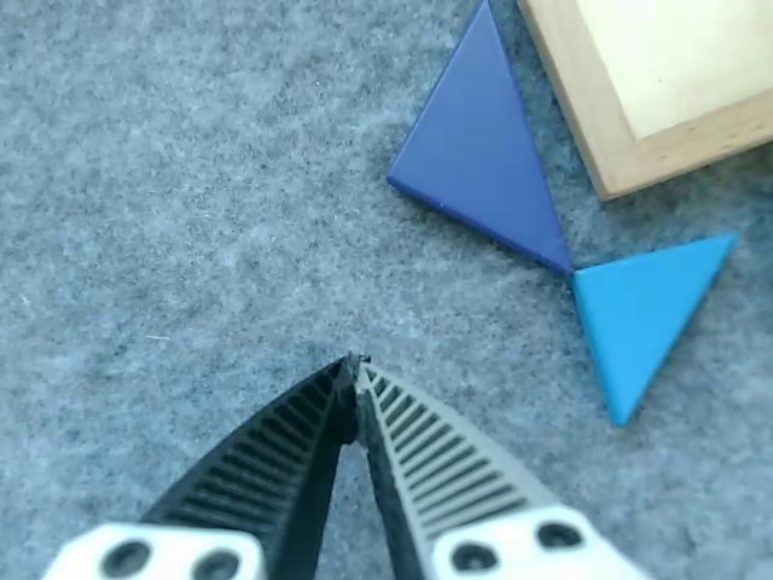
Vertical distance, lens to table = 13 centimetres
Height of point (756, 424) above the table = 0 centimetres
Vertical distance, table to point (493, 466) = 4 centimetres
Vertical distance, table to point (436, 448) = 4 centimetres
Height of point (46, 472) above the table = 0 centimetres
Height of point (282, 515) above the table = 5 centimetres
